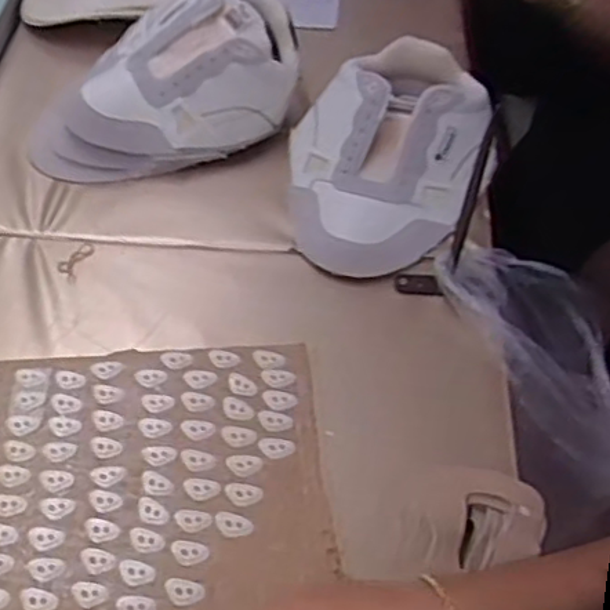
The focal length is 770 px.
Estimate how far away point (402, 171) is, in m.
0.659
